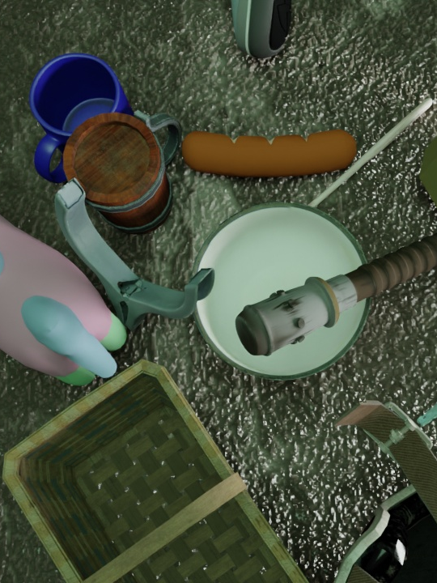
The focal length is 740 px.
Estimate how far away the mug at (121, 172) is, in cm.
66.1
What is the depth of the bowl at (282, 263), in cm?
65.5
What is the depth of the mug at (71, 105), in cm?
68.4
